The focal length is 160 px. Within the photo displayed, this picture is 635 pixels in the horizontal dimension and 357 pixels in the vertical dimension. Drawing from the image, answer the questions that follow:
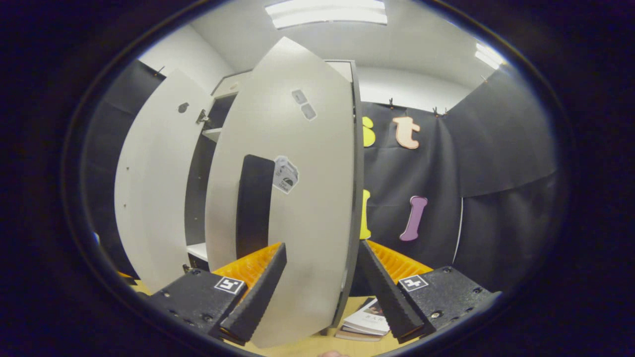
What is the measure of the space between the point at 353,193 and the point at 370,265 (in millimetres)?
213

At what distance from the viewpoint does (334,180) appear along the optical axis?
0.966 feet

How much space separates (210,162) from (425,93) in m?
1.714

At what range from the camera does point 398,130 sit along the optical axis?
2.943 feet

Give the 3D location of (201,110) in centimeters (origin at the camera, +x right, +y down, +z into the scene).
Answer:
(-36.9, -25.6, 34.8)

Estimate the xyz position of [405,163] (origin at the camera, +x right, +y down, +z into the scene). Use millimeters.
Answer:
(492, -120, 807)

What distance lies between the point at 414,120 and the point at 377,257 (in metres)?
1.167

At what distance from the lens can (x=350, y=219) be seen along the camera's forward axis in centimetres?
30.6

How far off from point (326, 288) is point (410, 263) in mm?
249

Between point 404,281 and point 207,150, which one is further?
point 207,150

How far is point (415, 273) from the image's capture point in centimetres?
7.6

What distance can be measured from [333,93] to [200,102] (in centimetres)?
40.7

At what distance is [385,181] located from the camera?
791mm

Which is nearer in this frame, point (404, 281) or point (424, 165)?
point (404, 281)

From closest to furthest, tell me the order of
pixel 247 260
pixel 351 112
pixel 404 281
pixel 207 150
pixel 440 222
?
1. pixel 404 281
2. pixel 247 260
3. pixel 351 112
4. pixel 207 150
5. pixel 440 222

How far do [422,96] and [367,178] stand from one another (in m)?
1.095

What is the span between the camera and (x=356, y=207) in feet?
1.013

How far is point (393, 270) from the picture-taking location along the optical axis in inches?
3.54

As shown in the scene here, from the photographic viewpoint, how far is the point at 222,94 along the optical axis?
38.6cm

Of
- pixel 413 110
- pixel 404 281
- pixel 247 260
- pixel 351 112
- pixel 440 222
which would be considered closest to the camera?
pixel 404 281

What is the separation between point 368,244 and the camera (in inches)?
5.39

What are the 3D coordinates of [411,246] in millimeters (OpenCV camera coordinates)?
(517, 406, 709)

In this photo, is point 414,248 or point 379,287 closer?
point 379,287
